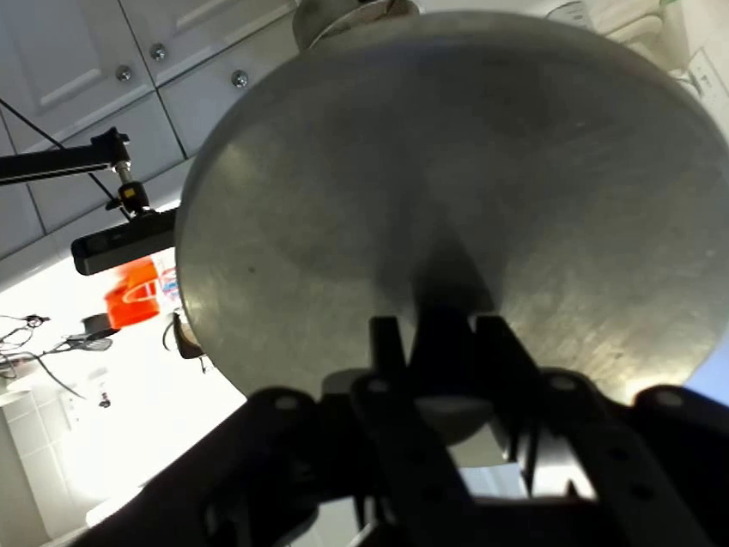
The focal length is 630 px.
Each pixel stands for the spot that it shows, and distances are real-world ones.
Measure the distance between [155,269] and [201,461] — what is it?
137.2cm

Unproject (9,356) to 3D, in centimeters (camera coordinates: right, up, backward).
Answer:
(-88.6, -20.8, -152.5)

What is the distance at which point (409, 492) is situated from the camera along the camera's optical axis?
8.9cm

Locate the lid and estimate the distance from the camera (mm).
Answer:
(460, 155), 145 mm

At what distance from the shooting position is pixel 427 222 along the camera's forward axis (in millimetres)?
155

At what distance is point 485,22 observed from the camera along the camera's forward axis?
0.434ft

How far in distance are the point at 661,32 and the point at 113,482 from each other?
185.5 centimetres

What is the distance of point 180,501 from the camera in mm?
92

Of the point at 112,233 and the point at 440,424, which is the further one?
the point at 112,233

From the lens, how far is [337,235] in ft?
0.52

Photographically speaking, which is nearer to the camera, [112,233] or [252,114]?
[252,114]

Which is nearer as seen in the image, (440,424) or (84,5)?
(440,424)

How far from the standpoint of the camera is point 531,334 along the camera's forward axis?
17.4 centimetres

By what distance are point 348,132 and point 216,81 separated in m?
1.12

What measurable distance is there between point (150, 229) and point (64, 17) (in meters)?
0.75

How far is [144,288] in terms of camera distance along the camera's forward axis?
57.18 inches

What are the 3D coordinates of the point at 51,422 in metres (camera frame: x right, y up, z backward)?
(-0.949, -0.454, -1.859)

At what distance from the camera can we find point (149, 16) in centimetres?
117.1
